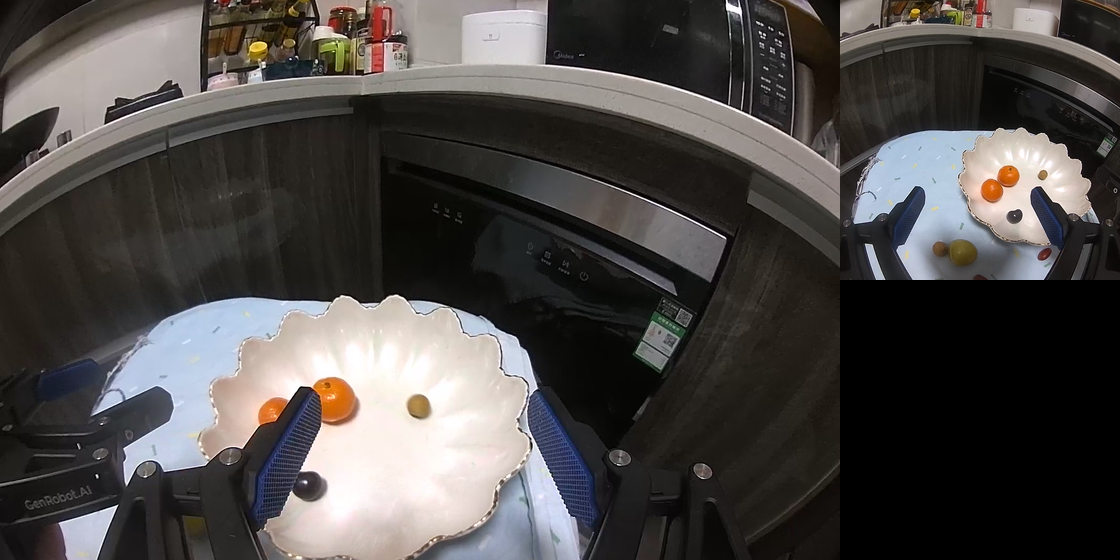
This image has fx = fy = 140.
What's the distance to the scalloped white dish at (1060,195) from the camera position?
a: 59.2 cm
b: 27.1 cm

b: 27.1 cm

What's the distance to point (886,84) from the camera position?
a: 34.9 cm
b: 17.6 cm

a: 34.9 cm

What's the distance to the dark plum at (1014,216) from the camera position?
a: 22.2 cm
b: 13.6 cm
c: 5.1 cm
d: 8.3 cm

a: 22.2 cm

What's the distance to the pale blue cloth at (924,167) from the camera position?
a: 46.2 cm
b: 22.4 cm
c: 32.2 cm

c: 32.2 cm

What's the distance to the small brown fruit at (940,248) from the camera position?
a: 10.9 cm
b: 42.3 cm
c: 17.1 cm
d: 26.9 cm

c: 17.1 cm

